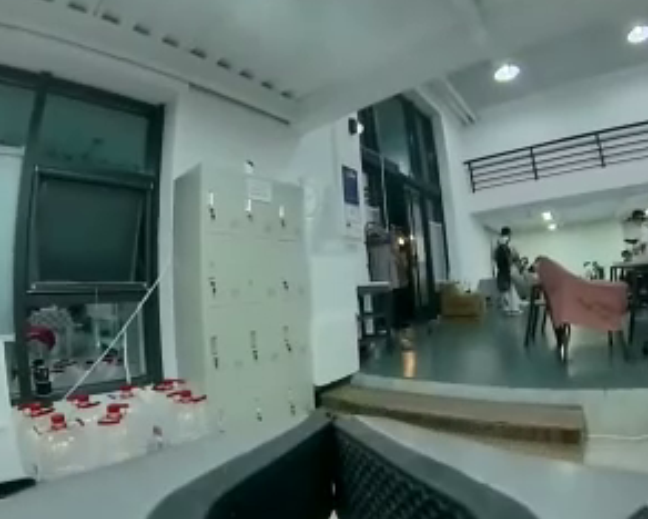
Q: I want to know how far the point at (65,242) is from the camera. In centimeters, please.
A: approximately 192.3 cm
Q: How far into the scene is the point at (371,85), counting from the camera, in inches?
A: approximately 103.1 in
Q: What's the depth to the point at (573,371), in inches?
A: approximately 79.8 in
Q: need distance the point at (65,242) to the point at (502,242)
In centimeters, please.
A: approximately 611.0 cm
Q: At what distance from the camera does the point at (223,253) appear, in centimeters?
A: approximately 200.2 cm
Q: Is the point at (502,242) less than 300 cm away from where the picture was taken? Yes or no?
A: no
